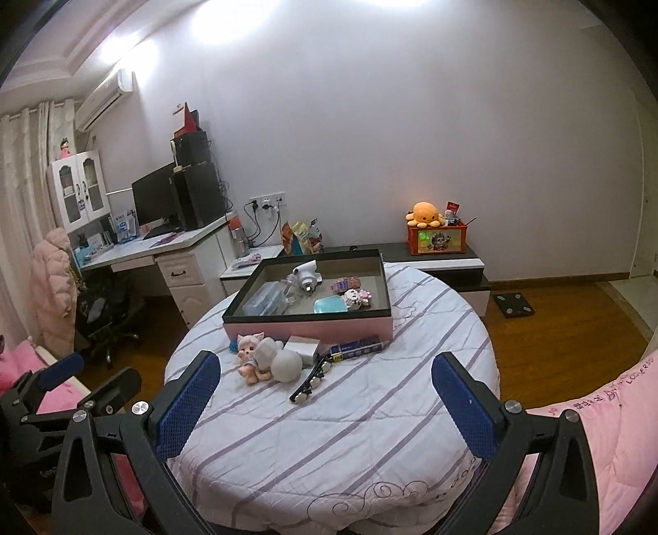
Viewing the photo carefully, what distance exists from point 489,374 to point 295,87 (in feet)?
5.19

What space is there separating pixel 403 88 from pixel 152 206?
71.33 inches

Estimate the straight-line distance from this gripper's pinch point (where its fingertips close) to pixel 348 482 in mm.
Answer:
179

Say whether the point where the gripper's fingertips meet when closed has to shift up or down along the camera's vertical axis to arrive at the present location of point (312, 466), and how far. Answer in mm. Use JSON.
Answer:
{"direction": "down", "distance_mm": 159}

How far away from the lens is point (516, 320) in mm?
1238

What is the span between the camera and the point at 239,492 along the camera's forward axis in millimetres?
195

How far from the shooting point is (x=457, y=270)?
3.814 ft

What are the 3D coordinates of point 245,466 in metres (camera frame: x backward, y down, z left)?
(-0.221, 0.208, 0.089)

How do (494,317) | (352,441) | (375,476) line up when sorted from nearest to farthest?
(375,476)
(352,441)
(494,317)

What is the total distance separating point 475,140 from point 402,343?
1.43 metres

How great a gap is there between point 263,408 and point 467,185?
1.55m

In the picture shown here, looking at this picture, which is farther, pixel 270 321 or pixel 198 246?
pixel 198 246

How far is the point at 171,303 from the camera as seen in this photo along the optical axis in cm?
212.3

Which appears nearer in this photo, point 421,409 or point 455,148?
point 421,409

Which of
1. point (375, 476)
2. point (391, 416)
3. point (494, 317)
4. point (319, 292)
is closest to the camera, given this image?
point (375, 476)

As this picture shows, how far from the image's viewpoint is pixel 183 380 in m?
0.08

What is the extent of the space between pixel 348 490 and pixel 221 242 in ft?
4.80

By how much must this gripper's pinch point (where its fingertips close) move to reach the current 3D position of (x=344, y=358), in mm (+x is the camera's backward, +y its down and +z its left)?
(-230, 75, -29)

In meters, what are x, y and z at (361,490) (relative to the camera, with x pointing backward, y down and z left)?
(-0.186, 0.206, -0.037)

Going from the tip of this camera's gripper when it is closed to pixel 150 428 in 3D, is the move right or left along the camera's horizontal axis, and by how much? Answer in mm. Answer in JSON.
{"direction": "left", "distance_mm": 55}

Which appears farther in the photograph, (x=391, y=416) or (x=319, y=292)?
(x=319, y=292)

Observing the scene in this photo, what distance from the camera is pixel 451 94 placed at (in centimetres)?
102.4

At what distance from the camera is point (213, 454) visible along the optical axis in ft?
0.77

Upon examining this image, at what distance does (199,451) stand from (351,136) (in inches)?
58.92

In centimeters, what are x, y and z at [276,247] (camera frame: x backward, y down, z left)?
(-161.3, -22.1, 30.4)

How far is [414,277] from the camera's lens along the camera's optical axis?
0.52 meters

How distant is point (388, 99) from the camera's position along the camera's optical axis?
1.12 metres
